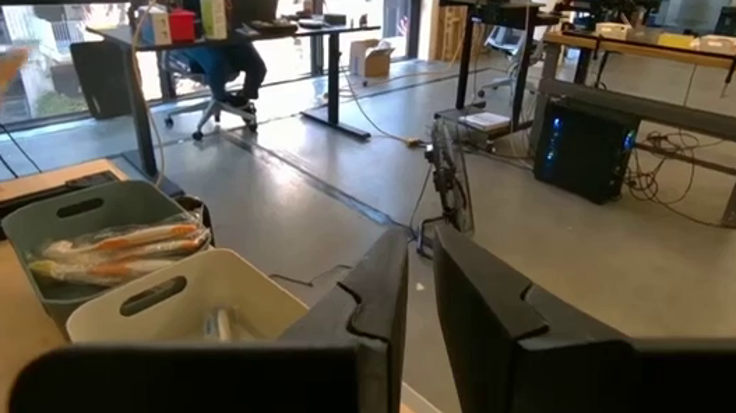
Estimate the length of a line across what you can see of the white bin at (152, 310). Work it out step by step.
Actual size ≈ 15.2 cm
Edges: (101, 295), (293, 295)
Apparent size = 293 − 101 = 192 px
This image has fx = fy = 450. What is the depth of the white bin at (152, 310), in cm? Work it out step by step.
Depth = focal length × actual size / apparent size = 450 × 15.2 / 192 = 35.6 cm
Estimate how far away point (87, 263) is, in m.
0.45
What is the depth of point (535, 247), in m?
2.10
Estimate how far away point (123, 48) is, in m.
2.10
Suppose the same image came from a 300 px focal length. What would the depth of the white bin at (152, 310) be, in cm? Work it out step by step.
Depth = focal length × actual size / apparent size = 300 × 15.2 / 192 = 23.8 cm
